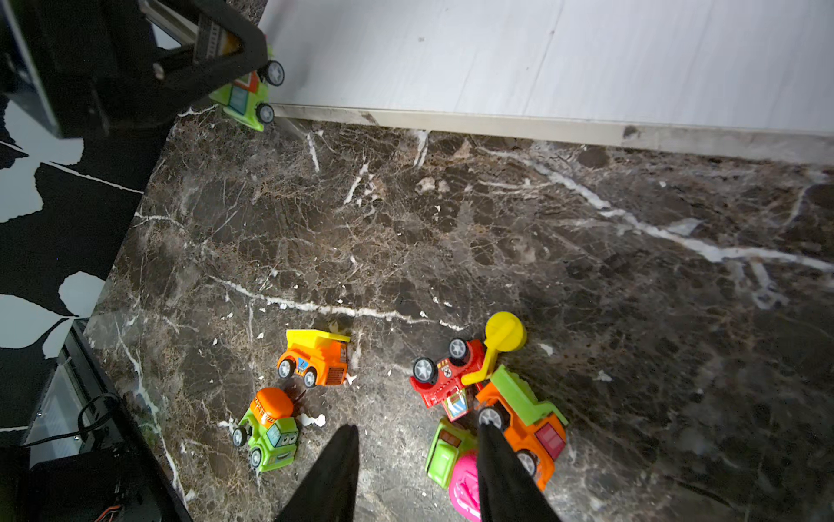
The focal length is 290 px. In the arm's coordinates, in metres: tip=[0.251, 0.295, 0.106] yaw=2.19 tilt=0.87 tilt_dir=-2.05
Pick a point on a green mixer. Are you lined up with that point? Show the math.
Green mixer: at (268, 429)
Spot straight below the gripper: (477, 406)
Offset right in the image ≈ -0.158 m
Offset up in the image ≈ -0.025 m
Image right, in the arm's axes = (cos(yaw), sin(yaw)) = (cos(2.19), sin(2.19)) = (-0.580, 0.814)
Image up, in the arm's axes = (-sin(yaw), cos(yaw)) = (-0.814, -0.580)
Move = offset right × image right + offset up × image up = -0.158 × (-0.580, 0.814) + (-0.025) × (-0.814, -0.580) = (0.112, -0.114) m
Target = tip + move = (0.251, 0.295) + (0.112, -0.114) = (0.363, 0.181) m
Distance to move = √(0.112² + (-0.114)²) = 0.160 m
Lined up (within 0.02 m)? 0.160 ≥ 0.02, so no
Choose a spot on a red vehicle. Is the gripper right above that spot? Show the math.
Red vehicle: at (445, 375)
Spot straight below the gripper: (477, 406)
Offset right in the image ≈ -0.017 m
Offset up in the image ≈ 0.014 m
Image right, in the arm's axes = (cos(yaw), sin(yaw)) = (cos(2.19), sin(2.19)) = (-0.580, 0.814)
Image up, in the arm's axes = (-sin(yaw), cos(yaw)) = (-0.814, -0.580)
Move = offset right × image right + offset up × image up = -0.017 × (-0.580, 0.814) + 0.014 × (-0.814, -0.580) = (-0.002, -0.022) m
Target = tip + move = (0.251, 0.295) + (-0.002, -0.022) = (0.249, 0.273) m
Distance to move = √((-0.002)² + (-0.022)²) = 0.022 m
Lined up (within 0.02 m)? 0.022 ≥ 0.02, so no
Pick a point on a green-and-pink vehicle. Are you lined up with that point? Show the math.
Green-and-pink vehicle: at (447, 456)
Spot straight below the gripper: (477, 406)
Offset right in the image ≈ -0.016 m
Offset up in the image ≈ -0.022 m
Image right, in the arm's axes = (cos(yaw), sin(yaw)) = (cos(2.19), sin(2.19)) = (-0.580, 0.814)
Image up, in the arm's axes = (-sin(yaw), cos(yaw)) = (-0.814, -0.580)
Move = offset right × image right + offset up × image up = -0.016 × (-0.580, 0.814) + (-0.022) × (-0.814, -0.580) = (0.027, 0.000) m
Target = tip + move = (0.251, 0.295) + (0.027, 0.000) = (0.278, 0.295) m
Distance to move = √(0.027² + 0.000²) = 0.027 m
Lined up (within 0.02 m)? 0.027 ≥ 0.02, so no
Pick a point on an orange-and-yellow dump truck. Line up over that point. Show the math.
Orange-and-yellow dump truck: at (316, 357)
Spot straight below the gripper: (477, 406)
Offset right in the image ≈ -0.113 m
Offset up in the image ≈ 0.023 m
Image right, in the arm's axes = (cos(yaw), sin(yaw)) = (cos(2.19), sin(2.19)) = (-0.580, 0.814)
Image up, in the arm's axes = (-sin(yaw), cos(yaw)) = (-0.814, -0.580)
Move = offset right × image right + offset up × image up = -0.113 × (-0.580, 0.814) + 0.023 × (-0.814, -0.580) = (0.047, -0.105) m
Target = tip + move = (0.251, 0.295) + (0.047, -0.105) = (0.298, 0.190) m
Distance to move = √(0.047² + (-0.105)²) = 0.115 m
Lined up to begin with (within 0.02 m)? 0.115 ≥ 0.02, so no
